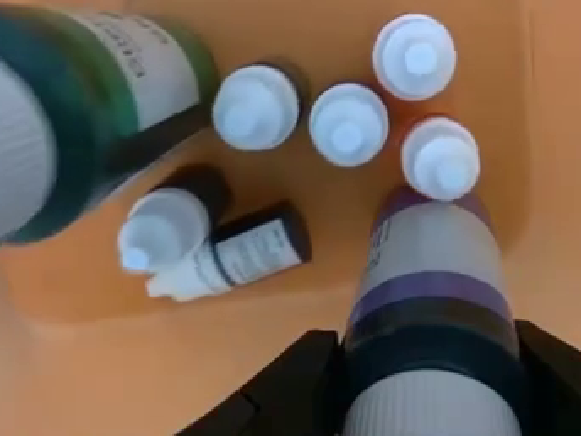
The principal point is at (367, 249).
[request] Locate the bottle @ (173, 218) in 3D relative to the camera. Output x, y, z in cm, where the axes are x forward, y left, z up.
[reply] 12.5, 4.5, 0.7
